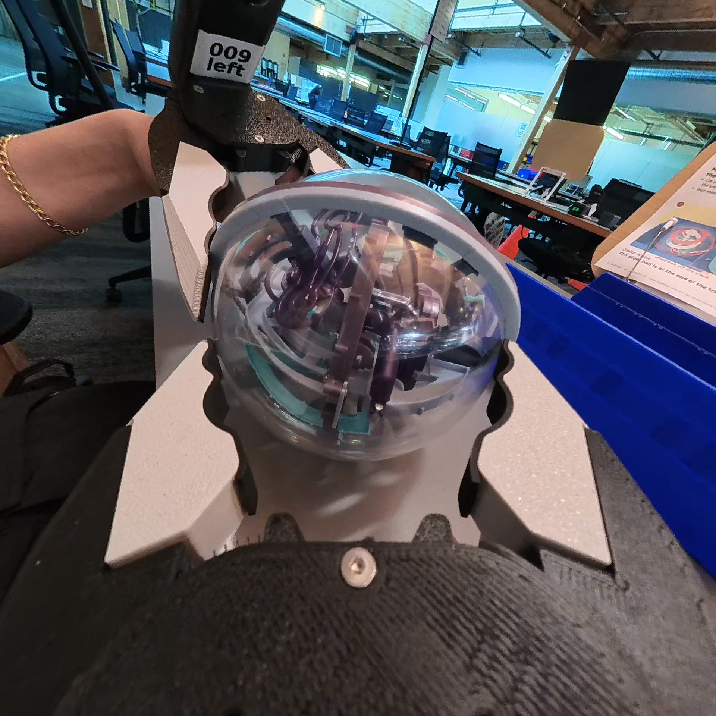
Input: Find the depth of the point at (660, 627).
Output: 4.7 centimetres
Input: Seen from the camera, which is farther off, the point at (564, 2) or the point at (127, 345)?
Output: the point at (564, 2)
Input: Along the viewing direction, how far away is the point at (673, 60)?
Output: 472.6 centimetres
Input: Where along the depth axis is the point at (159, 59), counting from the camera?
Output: 400.6 centimetres
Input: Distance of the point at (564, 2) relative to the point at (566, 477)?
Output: 808.3 centimetres
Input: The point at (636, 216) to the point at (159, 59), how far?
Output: 603.7 centimetres
